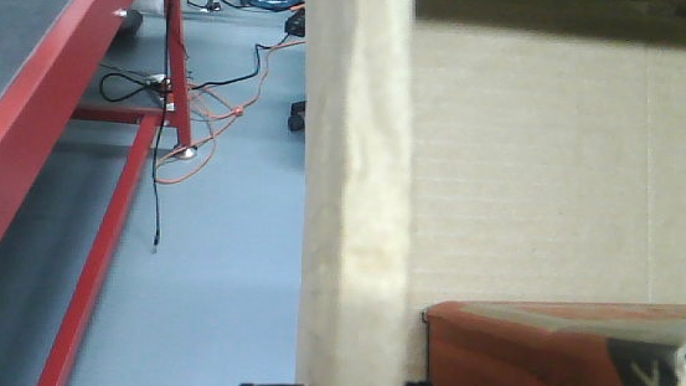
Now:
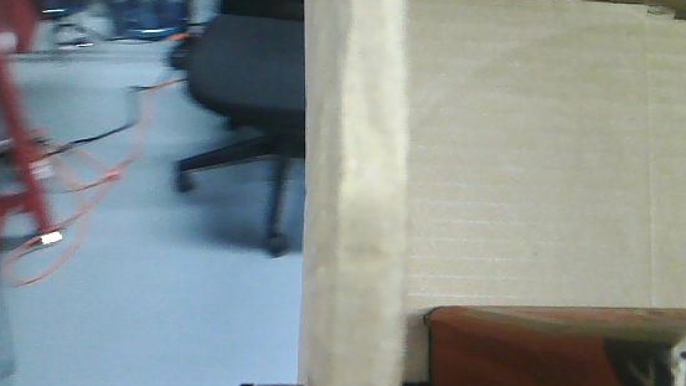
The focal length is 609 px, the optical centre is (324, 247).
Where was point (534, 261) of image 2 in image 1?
[532, 258]
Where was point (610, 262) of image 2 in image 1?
[609, 259]
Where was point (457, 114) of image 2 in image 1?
[455, 111]
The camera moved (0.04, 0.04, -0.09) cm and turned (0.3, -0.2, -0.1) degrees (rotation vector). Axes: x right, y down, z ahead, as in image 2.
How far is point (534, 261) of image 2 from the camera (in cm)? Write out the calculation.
Match in image 1: (532, 258)
Lens distortion: small
Without the rotation = (532, 258) rotated by (-0.3, 0.2, 0.1) degrees = (534, 262)
Shift in y = 262 - 261 = 1 px, too small to triangulate
Depth ≈ 26.9 cm
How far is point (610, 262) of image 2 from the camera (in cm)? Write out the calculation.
Match in image 1: (609, 259)
Lens distortion: small
Without the rotation = (609, 259) rotated by (-0.3, 0.2, 0.1) degrees = (612, 263)
Shift in x = 612 - 610 = 2 px, too small to triangulate
Depth ≈ 27.8 cm
